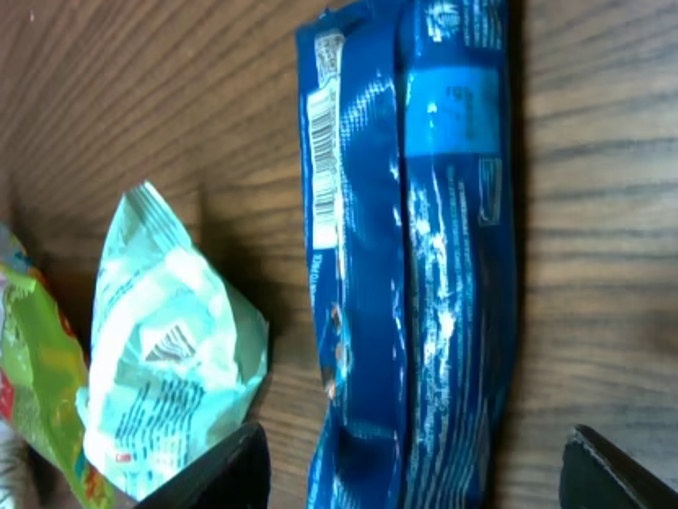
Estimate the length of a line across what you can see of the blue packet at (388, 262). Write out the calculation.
Actual span ≈ 4.7 cm
Edge pixels: (308, 262), (514, 262)
Span in the image = 514 − 308 = 206 px
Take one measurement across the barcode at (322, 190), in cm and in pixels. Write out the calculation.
Actual span ≈ 3.6 cm
Edge pixels: (322, 88), (322, 248)
Span in the image = 248 − 88 = 160 px
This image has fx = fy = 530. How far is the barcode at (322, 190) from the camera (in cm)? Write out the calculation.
Distance = focal length × actual span / span in the image = 530 × 3.6 / 160 = 11.9 cm
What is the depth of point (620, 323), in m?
0.117
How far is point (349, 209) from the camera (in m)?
0.112
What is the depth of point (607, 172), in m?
0.114
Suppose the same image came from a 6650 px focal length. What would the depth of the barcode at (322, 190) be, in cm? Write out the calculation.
Distance = focal length × actual span / span in the image = 6650 × 3.6 / 160 = 149.6 cm
